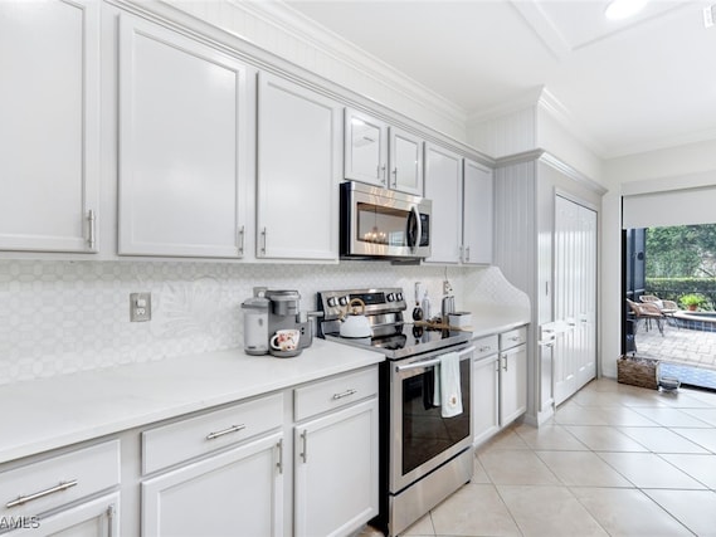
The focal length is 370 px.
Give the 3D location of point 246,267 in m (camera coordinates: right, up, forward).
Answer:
(-0.62, 0.01, 2.06)

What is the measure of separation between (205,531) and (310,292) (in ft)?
4.42

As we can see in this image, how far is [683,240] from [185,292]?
508 centimetres

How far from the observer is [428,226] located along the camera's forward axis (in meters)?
2.63

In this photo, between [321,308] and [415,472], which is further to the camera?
[321,308]

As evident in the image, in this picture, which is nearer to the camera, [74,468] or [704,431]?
[74,468]

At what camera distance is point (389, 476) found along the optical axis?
1853 mm

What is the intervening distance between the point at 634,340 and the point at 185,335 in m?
5.09

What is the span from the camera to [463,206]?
10.1 ft

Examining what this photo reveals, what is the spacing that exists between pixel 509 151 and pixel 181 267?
9.55 feet

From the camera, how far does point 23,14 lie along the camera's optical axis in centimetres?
116

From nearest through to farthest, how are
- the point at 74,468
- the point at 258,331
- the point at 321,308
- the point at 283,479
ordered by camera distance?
the point at 74,468 → the point at 283,479 → the point at 258,331 → the point at 321,308

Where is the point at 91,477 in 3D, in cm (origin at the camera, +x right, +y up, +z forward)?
(-74, -58, 103)

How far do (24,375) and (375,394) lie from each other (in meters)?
1.43

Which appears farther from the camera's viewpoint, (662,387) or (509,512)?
(662,387)

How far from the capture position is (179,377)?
4.82 feet

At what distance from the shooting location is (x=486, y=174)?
337cm

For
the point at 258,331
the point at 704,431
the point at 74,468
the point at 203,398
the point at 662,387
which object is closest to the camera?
the point at 74,468

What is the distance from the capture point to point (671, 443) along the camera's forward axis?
291 centimetres

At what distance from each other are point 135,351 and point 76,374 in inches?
8.9

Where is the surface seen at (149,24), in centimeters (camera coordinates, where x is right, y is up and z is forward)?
(-80, 93, 143)

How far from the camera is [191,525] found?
123cm

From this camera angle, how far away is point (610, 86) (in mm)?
3070
